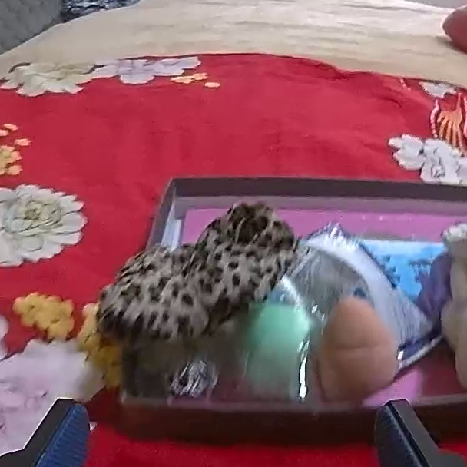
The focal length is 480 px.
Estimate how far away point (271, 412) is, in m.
0.213
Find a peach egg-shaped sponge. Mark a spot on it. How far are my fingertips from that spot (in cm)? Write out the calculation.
Where the fingertips would meet: pixel (235, 404), depth ≈ 13.1 cm
Peach egg-shaped sponge: pixel (357, 352), depth ≈ 21.2 cm
Forward = object depth − fingertip depth = 21.2 − 13.1 = 8.1 cm
Right of the fingertips ≈ 5.6 cm
Down from the fingertips ≈ -0.2 cm
Distance = √(forward² + right² + down²) = √(8.1² + 5.6² + (-0.2)²) = 9.8 cm
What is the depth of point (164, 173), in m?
0.434
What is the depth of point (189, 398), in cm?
23.1
